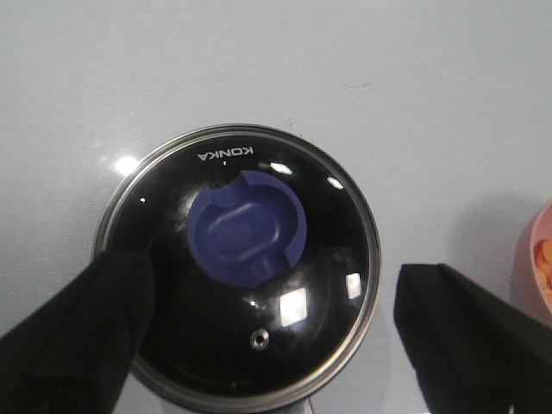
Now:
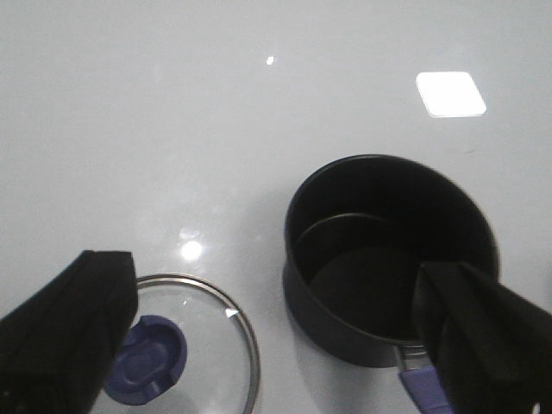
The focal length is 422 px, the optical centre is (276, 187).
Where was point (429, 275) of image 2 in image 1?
on the gripper
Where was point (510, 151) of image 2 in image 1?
[412, 78]
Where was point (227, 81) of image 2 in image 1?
[45, 14]
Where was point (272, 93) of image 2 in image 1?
[110, 26]
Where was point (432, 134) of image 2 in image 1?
[321, 65]
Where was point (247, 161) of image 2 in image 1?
[79, 135]
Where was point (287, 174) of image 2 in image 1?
[136, 147]
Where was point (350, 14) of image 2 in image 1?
out of view
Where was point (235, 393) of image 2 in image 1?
out of view
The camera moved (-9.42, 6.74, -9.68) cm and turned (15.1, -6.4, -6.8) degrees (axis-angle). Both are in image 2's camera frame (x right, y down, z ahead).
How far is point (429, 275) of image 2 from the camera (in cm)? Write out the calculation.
Match in image 1: it moves with the camera, so can't triangulate
Depth ≈ 10.1 cm
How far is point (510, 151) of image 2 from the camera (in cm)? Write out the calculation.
Match in image 1: (412, 78)
Lens distortion: small
Corrected for the turn = (412, 78) rotated by (-15.1, 6.4, 6.8) degrees = (467, 209)
Disparity in y = 209 - 151 = 58 px
Pixels from centre = 209 - 187 = 22 px
Depth = (focal length * move down - pixels from centre * move ahead) / disparity = (422 * 6.74 - 22 * (-9.68)) / 58 = (2844.28 - (-212.96)) / 58 = 3057.24 / 58 = 52.7 cm
